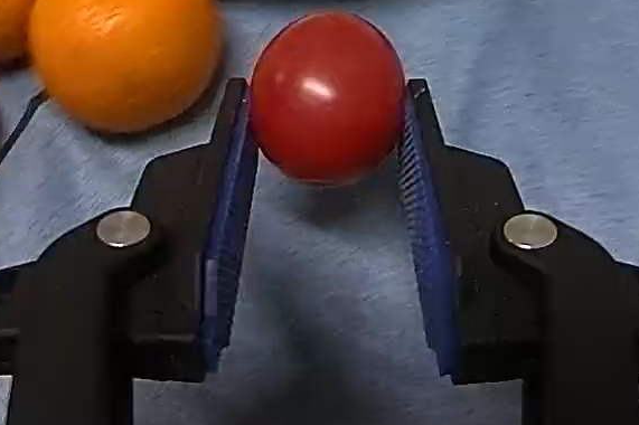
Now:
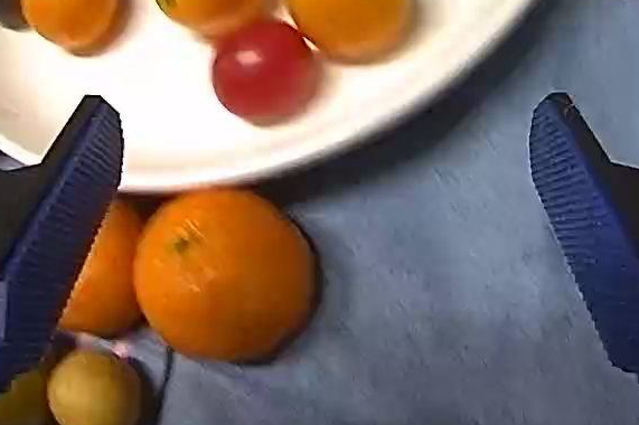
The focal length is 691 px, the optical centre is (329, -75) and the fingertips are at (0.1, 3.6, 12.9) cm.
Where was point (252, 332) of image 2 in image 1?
[135, 93]
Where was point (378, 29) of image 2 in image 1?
out of view
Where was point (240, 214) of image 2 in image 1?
out of view
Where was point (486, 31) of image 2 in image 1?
out of view
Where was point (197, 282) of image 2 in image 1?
[104, 18]
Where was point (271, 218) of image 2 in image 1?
out of view
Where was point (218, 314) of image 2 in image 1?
[111, 59]
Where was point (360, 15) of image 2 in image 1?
out of view
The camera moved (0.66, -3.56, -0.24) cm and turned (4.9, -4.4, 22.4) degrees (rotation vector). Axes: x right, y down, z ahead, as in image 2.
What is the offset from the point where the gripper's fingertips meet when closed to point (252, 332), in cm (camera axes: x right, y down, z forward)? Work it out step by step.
Match in image 1: (135, 93)
Lens distortion: too large to triangulate
Estimated depth: about 13.6 cm
Right of the camera: about -1.8 cm
Down from the camera: about 9.2 cm
From the fingertips = (right, down, depth) - fingertips = (-1.8, 9.2, 13.6) - (0.1, 3.6, 12.9) = (-1.9, 5.6, 0.7) cm
Between the fingers? no
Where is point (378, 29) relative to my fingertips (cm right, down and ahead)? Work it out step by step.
Match in image 1: out of view, so can't triangulate
Estimated depth: about 19.2 cm
Right of the camera = (x - centre x) * depth / focal length = (378 - 329) * 19.2 / 691 = 1.4 cm
Down from the camera = (y - centre y) * depth / focal length = (29 - (-75)) * 19.2 / 691 = 2.9 cm
From the fingertips = (right, down, depth) - fingertips = (1.4, 2.9, 19.2) - (0.1, 3.6, 12.9) = (1.3, -0.7, 6.3) cm
Between the fingers? no
